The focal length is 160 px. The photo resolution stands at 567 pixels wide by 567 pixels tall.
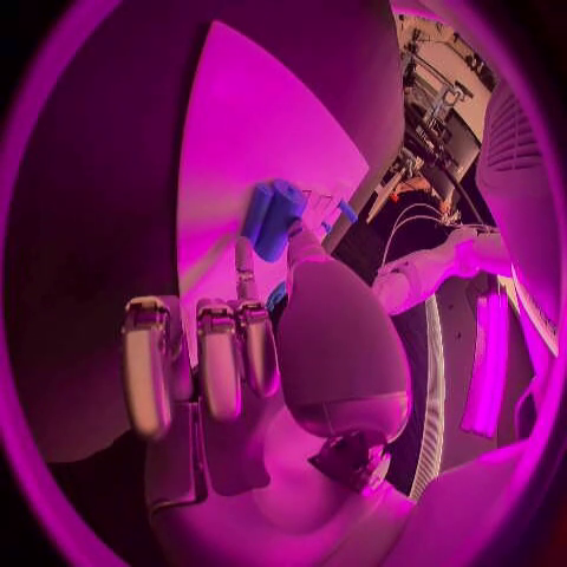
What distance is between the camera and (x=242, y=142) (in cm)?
8.6

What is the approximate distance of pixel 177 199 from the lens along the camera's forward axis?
0.081m

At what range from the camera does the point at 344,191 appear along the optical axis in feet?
0.920

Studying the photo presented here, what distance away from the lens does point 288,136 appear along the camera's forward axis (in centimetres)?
10.7

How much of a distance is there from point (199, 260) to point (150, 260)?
0.044m

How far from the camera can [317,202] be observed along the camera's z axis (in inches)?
7.40

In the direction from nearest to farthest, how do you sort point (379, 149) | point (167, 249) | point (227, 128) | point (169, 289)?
point (227, 128)
point (167, 249)
point (169, 289)
point (379, 149)

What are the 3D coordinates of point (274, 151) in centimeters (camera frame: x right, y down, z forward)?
(-0.4, -8.2, 10.9)

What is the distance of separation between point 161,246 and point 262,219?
0.276 ft

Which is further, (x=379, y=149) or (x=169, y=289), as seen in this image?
(x=379, y=149)

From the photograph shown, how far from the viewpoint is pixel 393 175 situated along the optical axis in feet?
3.859

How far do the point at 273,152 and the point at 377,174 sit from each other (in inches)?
19.50

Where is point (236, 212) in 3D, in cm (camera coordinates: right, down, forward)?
(-3.6, -4.8, 12.6)

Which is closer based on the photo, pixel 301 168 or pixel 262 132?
pixel 262 132

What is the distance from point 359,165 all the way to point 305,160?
0.612ft

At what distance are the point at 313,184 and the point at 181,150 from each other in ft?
0.519

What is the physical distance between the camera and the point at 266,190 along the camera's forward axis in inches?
4.79

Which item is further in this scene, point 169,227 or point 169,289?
point 169,289

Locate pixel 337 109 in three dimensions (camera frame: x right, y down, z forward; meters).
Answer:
(0.056, -0.136, 0.115)

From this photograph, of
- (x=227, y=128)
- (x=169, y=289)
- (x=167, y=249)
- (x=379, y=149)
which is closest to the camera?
(x=227, y=128)

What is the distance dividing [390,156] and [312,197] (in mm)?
481

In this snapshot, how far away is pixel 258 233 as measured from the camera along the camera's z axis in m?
0.145

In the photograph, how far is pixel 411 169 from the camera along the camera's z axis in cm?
94.1
